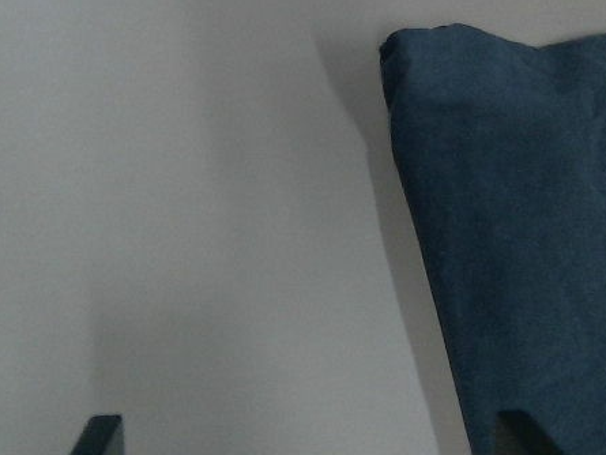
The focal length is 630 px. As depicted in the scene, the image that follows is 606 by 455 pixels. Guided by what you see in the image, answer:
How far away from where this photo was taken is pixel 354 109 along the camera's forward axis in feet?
0.975

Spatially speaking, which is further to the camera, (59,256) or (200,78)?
(200,78)

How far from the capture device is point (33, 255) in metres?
0.238

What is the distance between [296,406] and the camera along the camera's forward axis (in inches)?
10.00

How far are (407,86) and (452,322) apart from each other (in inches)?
4.17

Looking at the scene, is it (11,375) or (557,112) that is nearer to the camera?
(11,375)

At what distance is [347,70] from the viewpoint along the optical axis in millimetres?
301

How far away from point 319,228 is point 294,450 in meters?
0.091

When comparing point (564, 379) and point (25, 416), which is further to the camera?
point (564, 379)

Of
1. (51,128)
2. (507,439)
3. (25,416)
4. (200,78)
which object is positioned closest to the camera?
(507,439)

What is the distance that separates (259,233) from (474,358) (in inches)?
4.09

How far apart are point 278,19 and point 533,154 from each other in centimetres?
13.4

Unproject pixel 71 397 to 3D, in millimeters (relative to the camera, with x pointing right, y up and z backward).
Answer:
(-85, -62, -230)

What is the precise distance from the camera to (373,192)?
289mm

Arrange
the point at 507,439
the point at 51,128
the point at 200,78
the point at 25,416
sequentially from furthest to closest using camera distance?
the point at 200,78
the point at 51,128
the point at 25,416
the point at 507,439

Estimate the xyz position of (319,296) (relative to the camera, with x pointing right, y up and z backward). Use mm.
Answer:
(7, -29, -269)

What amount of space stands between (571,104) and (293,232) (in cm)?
14.8

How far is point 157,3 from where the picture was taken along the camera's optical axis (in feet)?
0.921

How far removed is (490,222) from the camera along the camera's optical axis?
0.938 feet

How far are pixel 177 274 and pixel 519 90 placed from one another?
17.9cm

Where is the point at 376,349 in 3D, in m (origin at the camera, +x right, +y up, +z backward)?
(0.030, -0.051, -0.270)

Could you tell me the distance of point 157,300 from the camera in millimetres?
248

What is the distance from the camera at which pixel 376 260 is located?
0.922 feet
